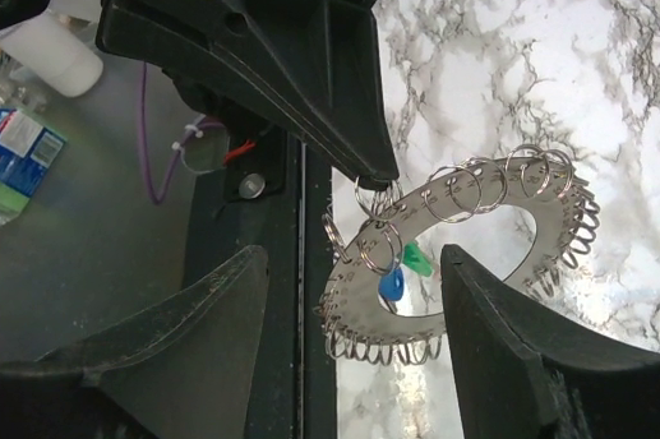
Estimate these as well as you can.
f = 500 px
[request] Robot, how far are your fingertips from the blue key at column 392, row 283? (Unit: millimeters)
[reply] 81 mm
